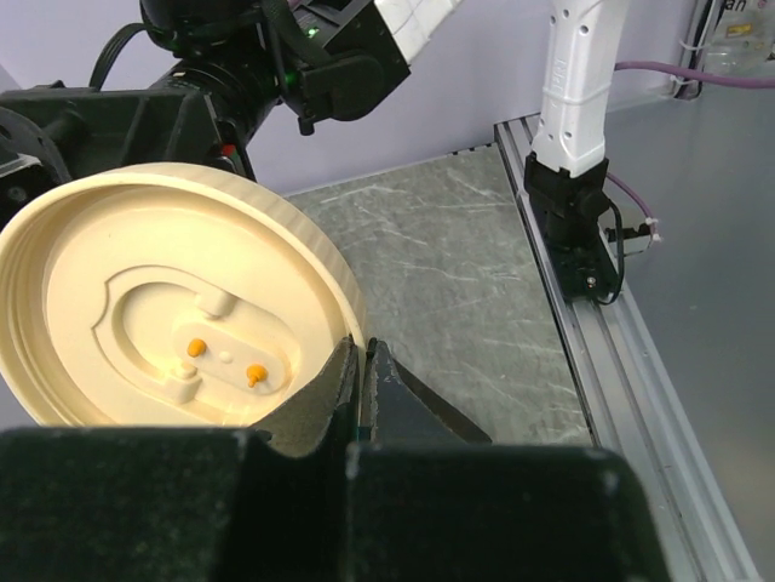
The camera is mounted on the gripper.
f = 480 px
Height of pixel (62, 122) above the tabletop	44.0 centimetres
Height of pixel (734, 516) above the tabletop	0.0 centimetres
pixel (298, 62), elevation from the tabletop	39.3 centimetres
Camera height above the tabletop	51.5 centimetres
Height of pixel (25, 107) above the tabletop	44.6 centimetres
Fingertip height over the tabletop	39.1 centimetres
